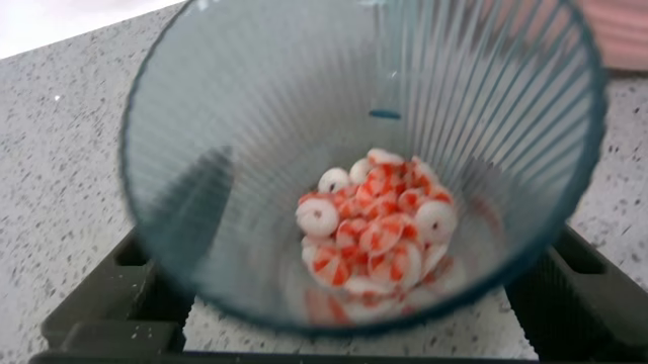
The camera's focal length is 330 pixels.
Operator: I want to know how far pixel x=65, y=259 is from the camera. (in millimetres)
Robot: Roughly 189 millimetres from the viewpoint.
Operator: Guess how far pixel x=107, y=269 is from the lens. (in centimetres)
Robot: I'd estimate 7.3 centimetres.
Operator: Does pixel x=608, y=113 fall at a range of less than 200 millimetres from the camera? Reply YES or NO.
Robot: YES.
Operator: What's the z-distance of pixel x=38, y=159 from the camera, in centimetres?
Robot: 22.6 centimetres, roughly.
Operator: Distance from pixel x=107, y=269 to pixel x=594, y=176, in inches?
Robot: Approximately 7.1 inches.
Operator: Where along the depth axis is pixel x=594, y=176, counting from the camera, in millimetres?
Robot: About 140 millimetres.
